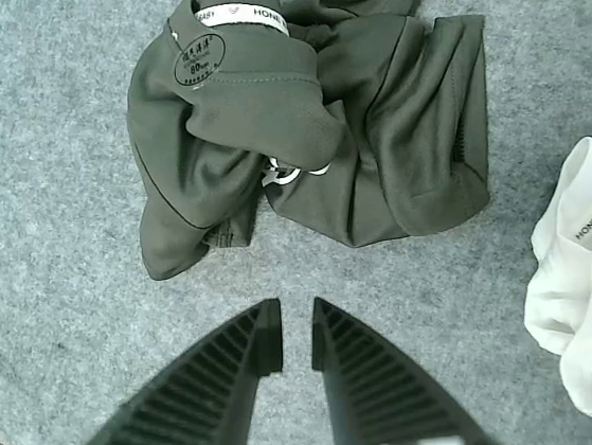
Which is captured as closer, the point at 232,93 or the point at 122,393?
the point at 232,93

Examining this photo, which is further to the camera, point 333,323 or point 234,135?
point 234,135

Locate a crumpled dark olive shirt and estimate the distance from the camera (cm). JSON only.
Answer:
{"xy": [323, 134], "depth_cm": 18.4}

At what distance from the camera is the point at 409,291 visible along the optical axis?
23.0cm

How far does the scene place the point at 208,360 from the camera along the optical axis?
0.350 feet

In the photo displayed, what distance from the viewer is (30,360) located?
25.6 centimetres

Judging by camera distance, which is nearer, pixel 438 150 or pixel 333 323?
pixel 333 323

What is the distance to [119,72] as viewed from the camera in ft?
0.794

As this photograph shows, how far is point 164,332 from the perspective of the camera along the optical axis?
246mm

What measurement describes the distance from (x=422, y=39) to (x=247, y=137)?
0.095 meters

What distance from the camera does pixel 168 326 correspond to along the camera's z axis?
0.806 ft

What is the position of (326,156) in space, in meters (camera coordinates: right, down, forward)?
(0.012, -0.026, 0.188)

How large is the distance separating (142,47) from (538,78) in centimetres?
18.8

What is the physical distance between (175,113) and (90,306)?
0.116 m

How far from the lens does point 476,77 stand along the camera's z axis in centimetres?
21.6

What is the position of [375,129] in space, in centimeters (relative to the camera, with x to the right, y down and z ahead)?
(3.6, -4.1, 21.5)

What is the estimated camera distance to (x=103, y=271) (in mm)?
250

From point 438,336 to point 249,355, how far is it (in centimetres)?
14.6
